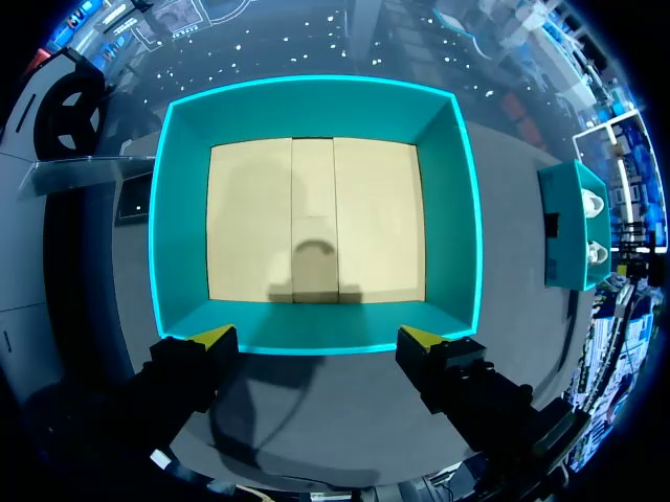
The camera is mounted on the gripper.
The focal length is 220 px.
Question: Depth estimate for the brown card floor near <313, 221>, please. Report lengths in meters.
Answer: It's roughly 0.33 meters from the lens.

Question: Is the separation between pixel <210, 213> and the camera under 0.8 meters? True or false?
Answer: True

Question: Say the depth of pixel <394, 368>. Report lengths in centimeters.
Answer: Close to 34 centimeters.

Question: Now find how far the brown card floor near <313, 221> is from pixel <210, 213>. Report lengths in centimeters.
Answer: Straight line: 17 centimeters.

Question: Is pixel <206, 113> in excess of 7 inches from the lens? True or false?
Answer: True

